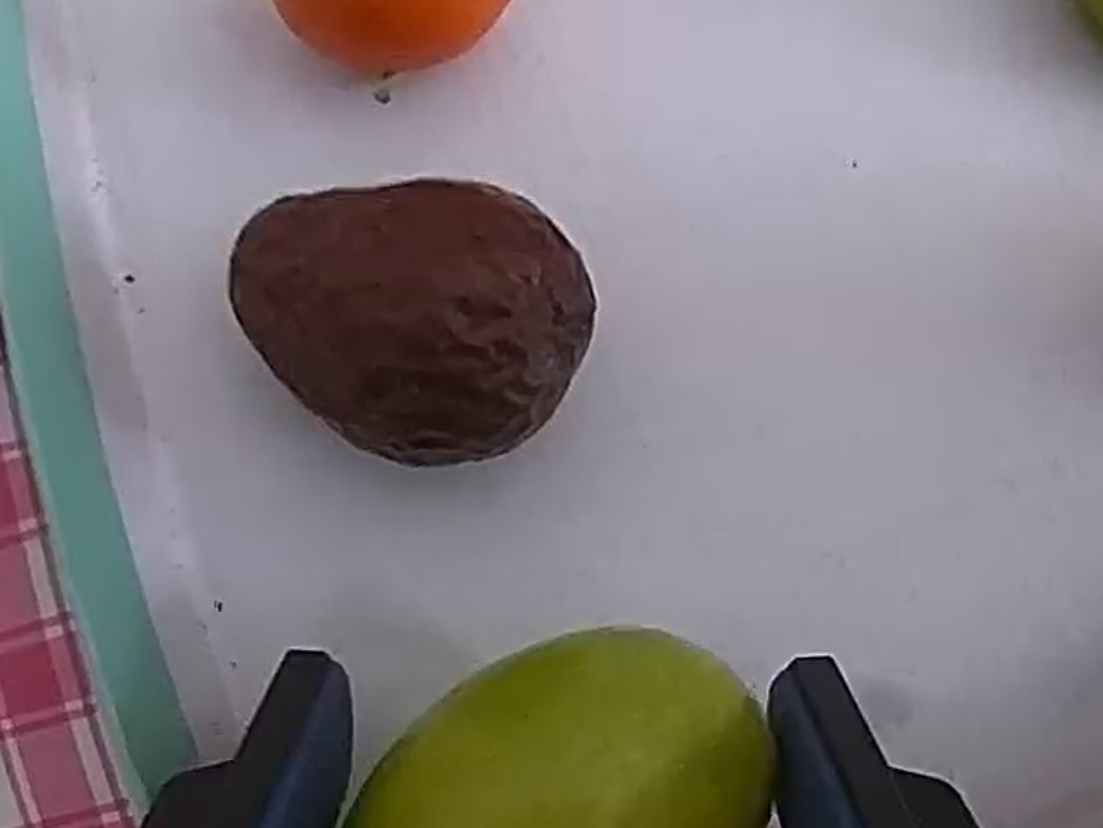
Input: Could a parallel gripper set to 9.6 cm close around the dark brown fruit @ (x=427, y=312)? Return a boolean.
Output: True
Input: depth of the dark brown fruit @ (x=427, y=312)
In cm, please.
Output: Around 11.8 cm.
